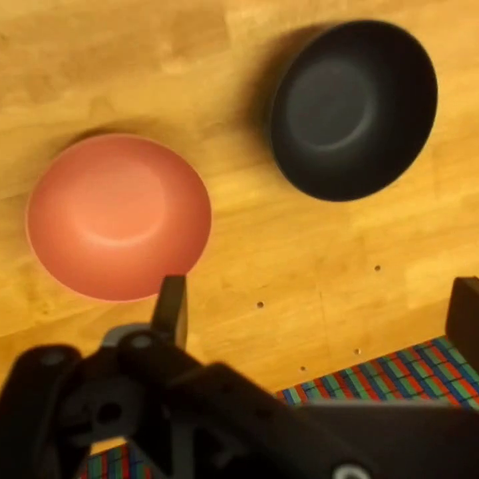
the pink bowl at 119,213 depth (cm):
51.2
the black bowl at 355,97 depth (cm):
51.6
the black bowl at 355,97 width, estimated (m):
0.162
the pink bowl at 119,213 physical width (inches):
6.7
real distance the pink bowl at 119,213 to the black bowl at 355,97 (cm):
27.8
